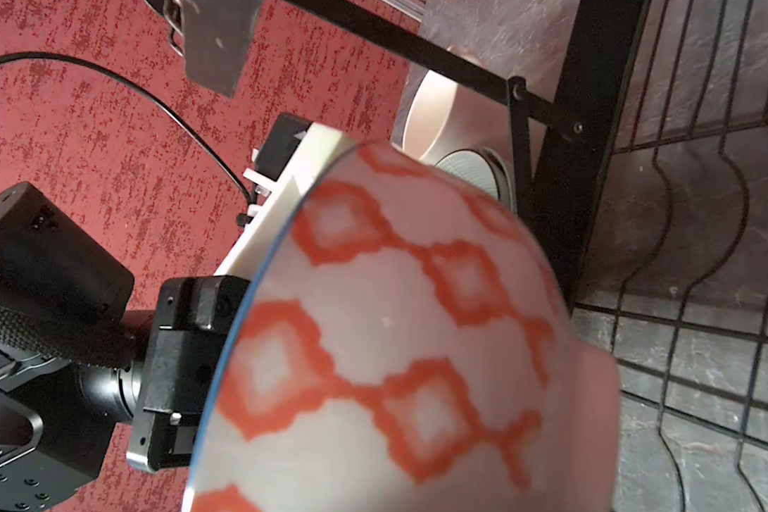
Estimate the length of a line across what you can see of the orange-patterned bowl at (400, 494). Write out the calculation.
Actual size ≈ 6.2 cm
Edges: (206, 409), (616, 463)
Size in pixels = √((616 - 206)² + (463 - 409)²) = 414 px
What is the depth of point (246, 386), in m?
0.06
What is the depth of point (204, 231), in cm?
71.7
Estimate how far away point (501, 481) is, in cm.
6.9
